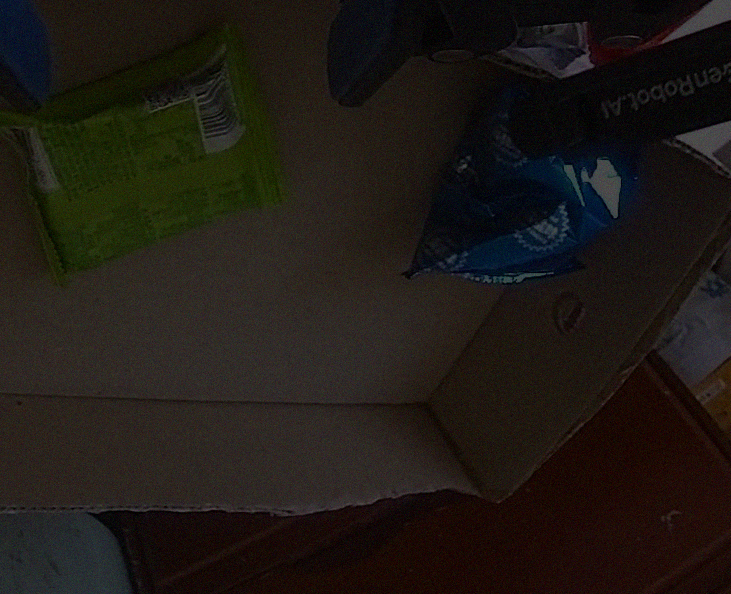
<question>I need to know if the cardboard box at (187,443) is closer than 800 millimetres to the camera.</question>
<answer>Yes</answer>
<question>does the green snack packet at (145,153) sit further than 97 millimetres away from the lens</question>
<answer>Yes</answer>
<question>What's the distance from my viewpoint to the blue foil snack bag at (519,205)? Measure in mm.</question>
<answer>Around 273 millimetres</answer>
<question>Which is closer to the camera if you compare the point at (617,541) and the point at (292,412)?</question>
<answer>The point at (292,412)</answer>
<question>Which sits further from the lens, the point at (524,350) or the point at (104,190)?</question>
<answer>The point at (524,350)</answer>
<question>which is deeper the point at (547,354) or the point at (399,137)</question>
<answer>The point at (547,354)</answer>
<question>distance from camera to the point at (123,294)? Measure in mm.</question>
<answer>Around 277 millimetres</answer>
